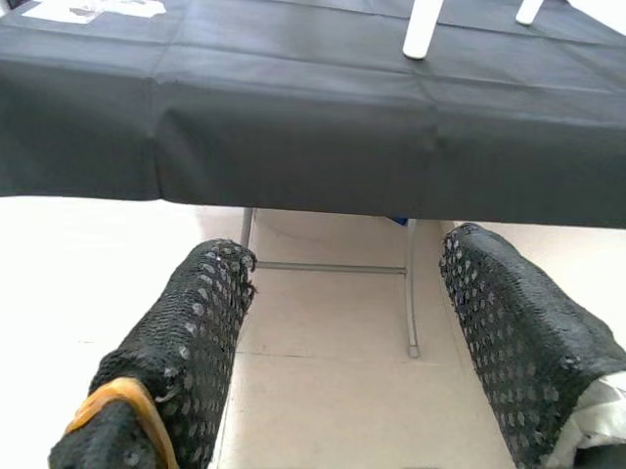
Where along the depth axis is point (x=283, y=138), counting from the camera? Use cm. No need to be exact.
Roughly 32 centimetres.
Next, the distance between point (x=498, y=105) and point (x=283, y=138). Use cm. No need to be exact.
Roughly 20 centimetres.
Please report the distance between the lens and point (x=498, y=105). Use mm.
Roughly 363 millimetres.
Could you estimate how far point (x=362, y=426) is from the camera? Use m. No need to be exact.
Roughly 0.81 metres.
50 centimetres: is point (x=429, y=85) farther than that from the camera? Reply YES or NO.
NO.
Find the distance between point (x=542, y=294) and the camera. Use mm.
Roughly 66 millimetres.
